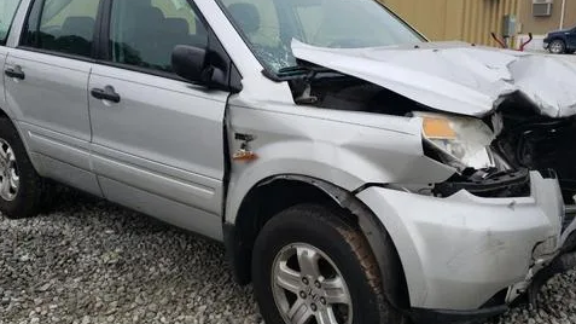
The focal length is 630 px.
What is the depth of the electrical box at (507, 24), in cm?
971.9
